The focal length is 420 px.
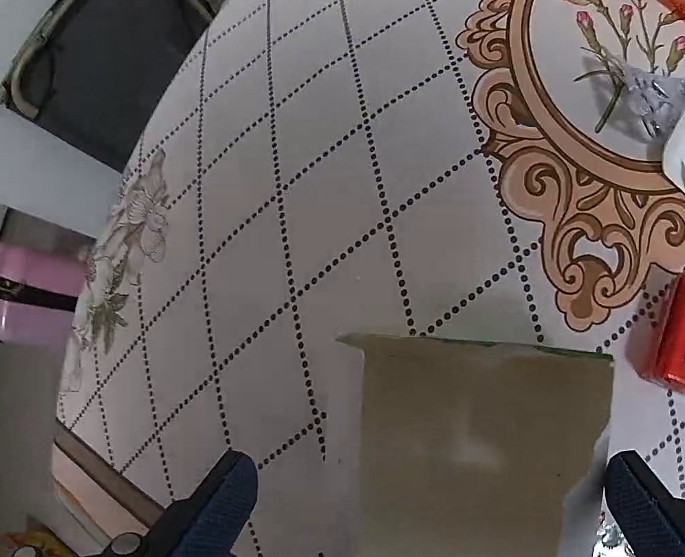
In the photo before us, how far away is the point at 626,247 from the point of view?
0.169 metres

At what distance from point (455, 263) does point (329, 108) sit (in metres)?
0.122

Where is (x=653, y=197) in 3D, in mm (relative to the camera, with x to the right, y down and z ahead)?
(152, -47, 169)

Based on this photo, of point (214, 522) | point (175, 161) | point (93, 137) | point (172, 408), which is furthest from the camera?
point (93, 137)

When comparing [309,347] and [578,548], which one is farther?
[309,347]

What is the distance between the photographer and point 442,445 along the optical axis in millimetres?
105

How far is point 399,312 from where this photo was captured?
19.9 centimetres

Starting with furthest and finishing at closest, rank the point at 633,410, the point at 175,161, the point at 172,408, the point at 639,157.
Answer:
1. the point at 175,161
2. the point at 172,408
3. the point at 639,157
4. the point at 633,410

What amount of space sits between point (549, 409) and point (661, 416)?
10.7cm

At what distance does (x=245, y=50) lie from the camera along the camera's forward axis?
0.917ft

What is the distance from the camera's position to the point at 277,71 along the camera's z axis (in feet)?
0.859

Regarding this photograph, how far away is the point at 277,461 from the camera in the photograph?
0.670 ft

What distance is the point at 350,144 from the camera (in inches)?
9.00

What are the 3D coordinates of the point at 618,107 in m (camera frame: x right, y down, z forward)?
(0.144, -0.101, 0.184)

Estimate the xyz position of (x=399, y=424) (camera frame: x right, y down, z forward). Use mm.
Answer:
(15, 40, 110)

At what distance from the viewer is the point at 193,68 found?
0.966 feet

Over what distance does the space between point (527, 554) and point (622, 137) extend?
0.203m

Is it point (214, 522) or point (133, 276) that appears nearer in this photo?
point (214, 522)

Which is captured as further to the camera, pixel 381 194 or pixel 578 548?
pixel 381 194

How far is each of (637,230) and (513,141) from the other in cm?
7.8

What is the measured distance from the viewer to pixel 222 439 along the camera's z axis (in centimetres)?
21.7

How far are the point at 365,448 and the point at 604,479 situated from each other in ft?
0.224

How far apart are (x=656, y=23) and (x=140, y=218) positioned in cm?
37.2
